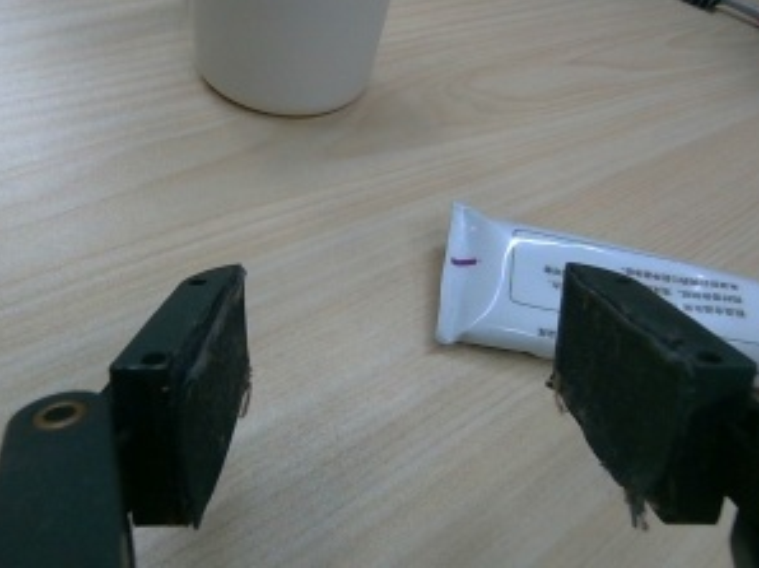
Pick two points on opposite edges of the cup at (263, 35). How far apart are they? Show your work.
Physical span ~ 6.5 cm
Endpoints: (194, 35), (380, 35)
Apparent span = 380 - 194 = 186 px
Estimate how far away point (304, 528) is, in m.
0.11
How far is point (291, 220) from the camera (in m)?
0.17
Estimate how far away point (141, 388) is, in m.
0.07
